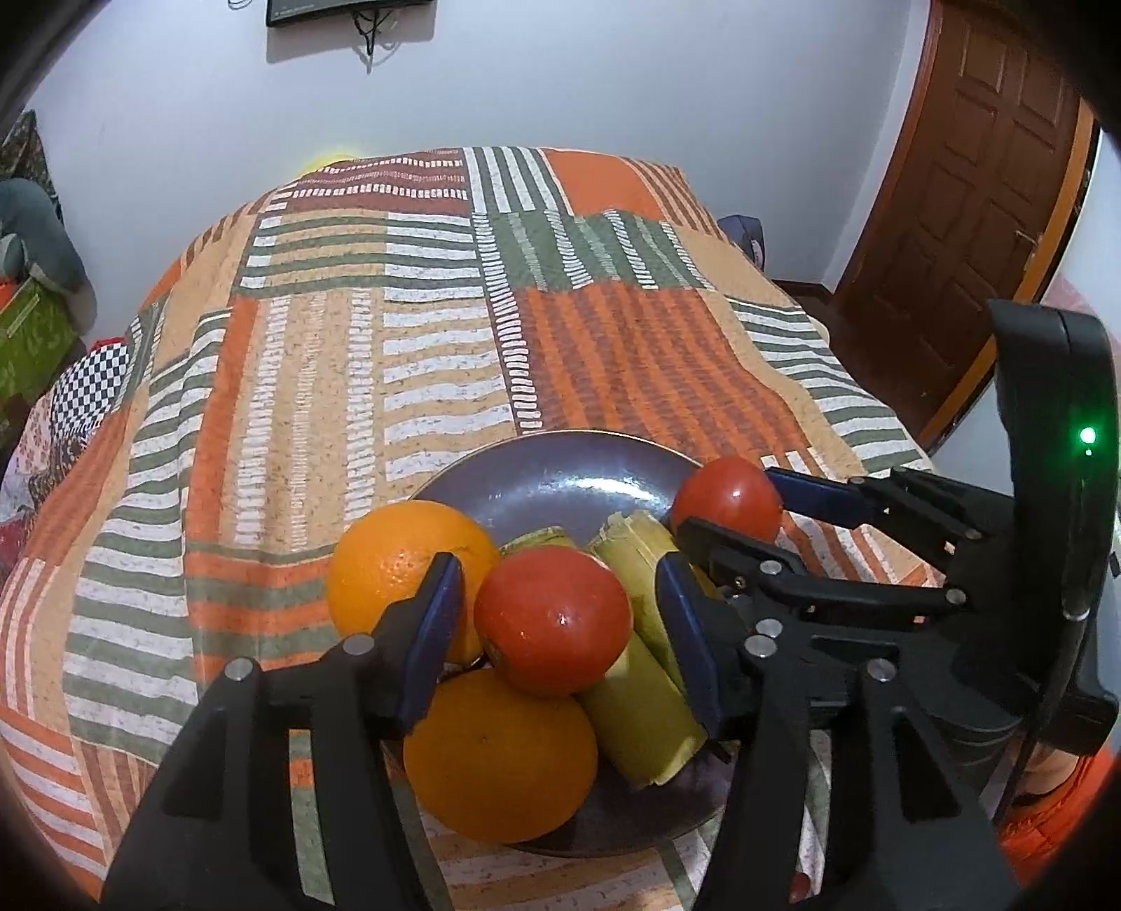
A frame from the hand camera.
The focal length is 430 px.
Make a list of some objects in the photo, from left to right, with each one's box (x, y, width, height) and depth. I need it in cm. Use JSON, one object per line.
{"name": "orange fruit", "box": [326, 500, 174, 164], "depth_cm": 12.2}
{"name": "orange fruit", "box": [403, 668, 195, 176], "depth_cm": 10.0}
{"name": "dark round plate", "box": [415, 430, 318, 427], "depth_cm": 20.8}

